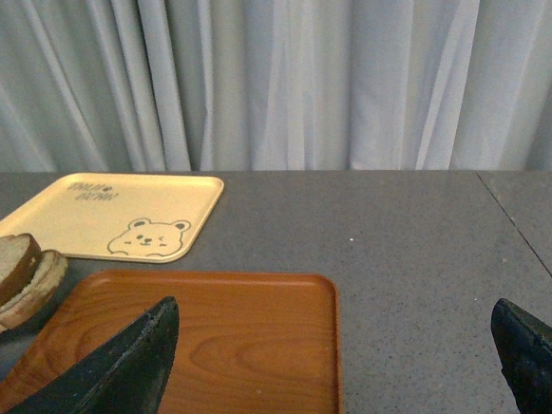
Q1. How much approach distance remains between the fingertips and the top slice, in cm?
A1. 23.7

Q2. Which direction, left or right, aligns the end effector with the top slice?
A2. left

